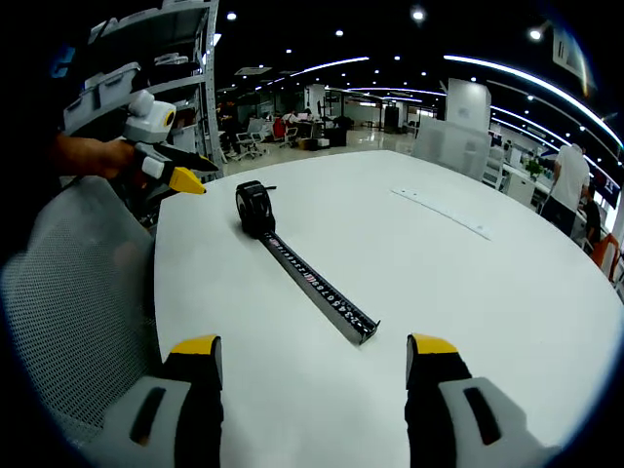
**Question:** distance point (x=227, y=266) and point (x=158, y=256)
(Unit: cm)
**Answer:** 15.8 centimetres

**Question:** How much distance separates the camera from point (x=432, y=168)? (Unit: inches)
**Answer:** 32.1 inches

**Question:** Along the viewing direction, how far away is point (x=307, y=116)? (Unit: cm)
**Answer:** 470.8 centimetres

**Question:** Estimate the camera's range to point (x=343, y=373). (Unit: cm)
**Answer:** 16.4 centimetres

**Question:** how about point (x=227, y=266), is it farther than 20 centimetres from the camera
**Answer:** yes

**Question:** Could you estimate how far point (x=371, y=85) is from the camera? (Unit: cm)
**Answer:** 489.7 centimetres

